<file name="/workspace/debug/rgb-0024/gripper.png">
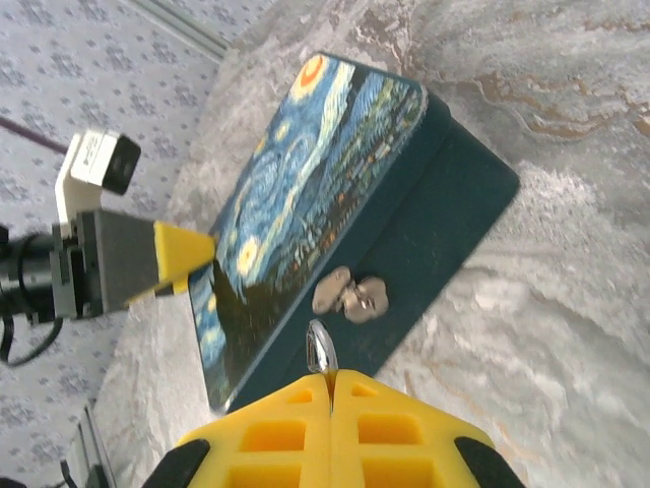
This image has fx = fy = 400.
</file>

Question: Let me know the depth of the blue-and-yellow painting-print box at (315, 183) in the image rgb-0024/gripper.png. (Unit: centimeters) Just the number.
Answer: 18.4

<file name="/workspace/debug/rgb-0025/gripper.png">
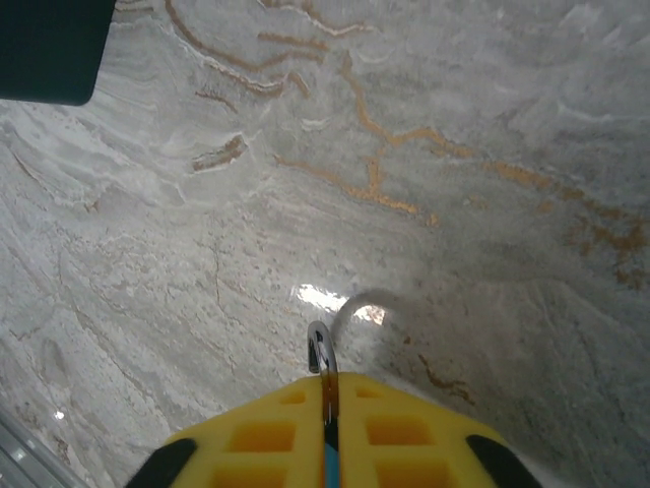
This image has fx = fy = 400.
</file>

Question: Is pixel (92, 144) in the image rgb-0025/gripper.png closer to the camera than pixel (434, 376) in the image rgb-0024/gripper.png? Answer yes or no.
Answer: Yes

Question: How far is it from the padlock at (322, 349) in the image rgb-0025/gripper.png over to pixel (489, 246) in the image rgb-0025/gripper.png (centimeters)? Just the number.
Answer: 4.7

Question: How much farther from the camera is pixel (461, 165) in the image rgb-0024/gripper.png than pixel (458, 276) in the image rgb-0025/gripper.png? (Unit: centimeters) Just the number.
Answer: 7.4

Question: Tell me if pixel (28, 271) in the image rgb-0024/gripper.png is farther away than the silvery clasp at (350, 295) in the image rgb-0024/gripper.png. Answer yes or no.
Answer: Yes

